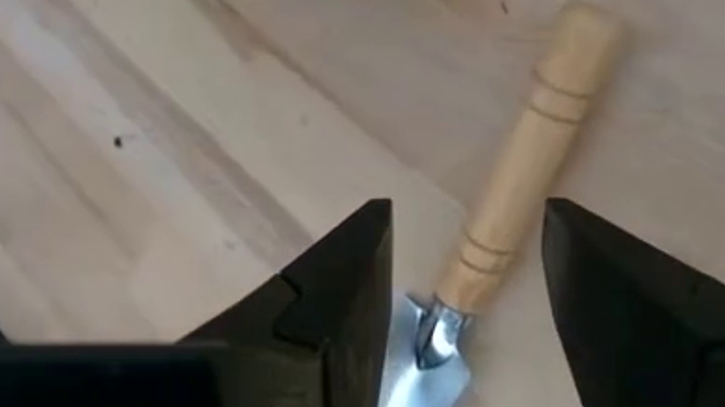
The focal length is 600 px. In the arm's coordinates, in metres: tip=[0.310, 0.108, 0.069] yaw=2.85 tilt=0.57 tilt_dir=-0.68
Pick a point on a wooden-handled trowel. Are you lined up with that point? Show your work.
Wooden-handled trowel: pixel (426, 372)
Where the gripper would land: (552, 165)
Error right in the picture ~ -0.039 m
Error up in the picture ~ -0.073 m
Picture right, in the arm's axes = (cos(yaw), sin(yaw)) = (cos(2.85), sin(2.85)) = (-0.958, 0.287)
Picture up, in the arm's axes = (-sin(yaw), cos(yaw)) = (-0.287, -0.958)
Move = error right * picture right + error up * picture up = -0.039 * (-0.958, 0.287) + (-0.073) * (-0.287, -0.958) = (0.058, 0.059) m
Goal = tip + move = (0.310, 0.108) + (0.058, 0.059) = (0.368, 0.167) m
Distance to move = sqrt(0.058**2 + 0.059**2) = 0.083 m
Lined up (within 0.02 m)? 0.083 >= 0.02, so no
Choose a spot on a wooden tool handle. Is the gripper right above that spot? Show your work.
Wooden tool handle: pixel (575, 67)
Where the gripper would land: (552, 165)
Error right in the picture ~ 0.006 m
Error up in the picture ~ 0.025 m
Picture right, in the arm's axes = (cos(yaw), sin(yaw)) = (cos(2.85), sin(2.85)) = (-0.958, 0.287)
Picture up, in the arm's axes = (-sin(yaw), cos(yaw)) = (-0.287, -0.958)
Move = error right * picture right + error up * picture up = 0.006 * (-0.958, 0.287) + 0.025 * (-0.287, -0.958) = (-0.013, -0.022) m
Goal = tip + move = (0.310, 0.108) + (-0.013, -0.022) = (0.297, 0.086) m
Distance to move = sqrt((-0.013)**2 + (-0.022)**2) = 0.026 m
Lined up (within 0.02 m)? 0.026 >= 0.02, so no
